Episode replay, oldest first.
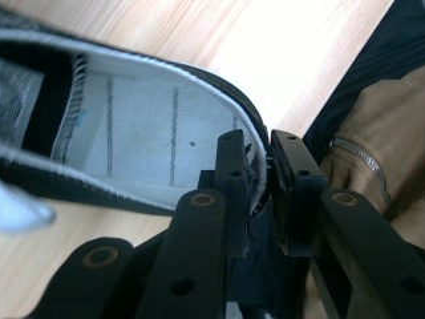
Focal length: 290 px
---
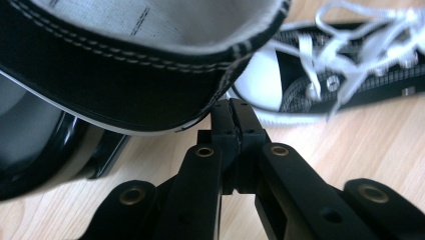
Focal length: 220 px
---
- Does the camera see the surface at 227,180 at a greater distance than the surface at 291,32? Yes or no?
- No.
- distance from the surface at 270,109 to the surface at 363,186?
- It comes to 116 mm.
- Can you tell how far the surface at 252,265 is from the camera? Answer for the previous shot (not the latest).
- The surface at 252,265 sits about 303 mm away.
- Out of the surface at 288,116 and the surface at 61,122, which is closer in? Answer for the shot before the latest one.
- the surface at 61,122
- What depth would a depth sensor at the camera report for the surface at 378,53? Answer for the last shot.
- It's 140 mm away.
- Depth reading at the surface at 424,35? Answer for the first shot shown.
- Depth: 285 mm.
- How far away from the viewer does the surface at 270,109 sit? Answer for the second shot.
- Looks like 173 mm.
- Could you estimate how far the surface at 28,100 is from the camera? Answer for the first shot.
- That's 153 mm.
